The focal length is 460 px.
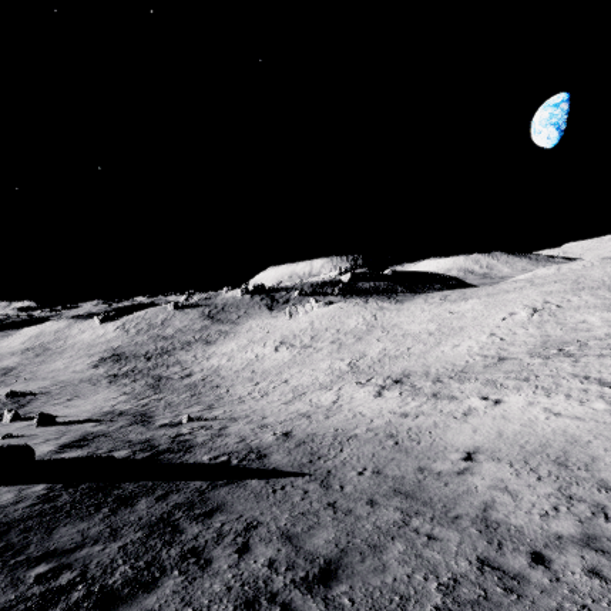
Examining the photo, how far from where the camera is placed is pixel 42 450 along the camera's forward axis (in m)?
19.3

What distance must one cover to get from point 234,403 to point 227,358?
29700mm

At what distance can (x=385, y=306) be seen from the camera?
6875 centimetres

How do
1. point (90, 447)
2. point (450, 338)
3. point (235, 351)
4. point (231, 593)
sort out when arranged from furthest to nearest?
point (235, 351) → point (450, 338) → point (90, 447) → point (231, 593)

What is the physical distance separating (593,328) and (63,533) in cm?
3557

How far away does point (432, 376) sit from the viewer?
31.9 m

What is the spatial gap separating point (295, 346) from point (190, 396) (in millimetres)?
21471

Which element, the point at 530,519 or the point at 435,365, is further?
the point at 435,365

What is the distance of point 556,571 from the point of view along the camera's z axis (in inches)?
328

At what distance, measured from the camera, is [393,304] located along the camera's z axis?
69.5 metres

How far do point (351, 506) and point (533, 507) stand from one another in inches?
170

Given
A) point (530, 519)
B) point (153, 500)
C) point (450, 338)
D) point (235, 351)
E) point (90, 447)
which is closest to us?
point (530, 519)

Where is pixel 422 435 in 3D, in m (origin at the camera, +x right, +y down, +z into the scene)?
(4.67, 5.37, 18.56)

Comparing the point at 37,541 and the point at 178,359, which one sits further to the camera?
the point at 178,359

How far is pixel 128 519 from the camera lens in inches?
412

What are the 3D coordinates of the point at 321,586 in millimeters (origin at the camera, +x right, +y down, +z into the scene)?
(286, 5073, 7688)

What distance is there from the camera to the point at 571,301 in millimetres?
43039

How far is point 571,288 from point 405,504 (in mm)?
42205

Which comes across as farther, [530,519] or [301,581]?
[530,519]

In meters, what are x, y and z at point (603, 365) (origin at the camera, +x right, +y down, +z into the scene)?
(14.64, 3.22, 24.28)

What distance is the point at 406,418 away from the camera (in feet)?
71.7

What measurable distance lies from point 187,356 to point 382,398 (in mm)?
49583

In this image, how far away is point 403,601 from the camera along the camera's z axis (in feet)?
24.0
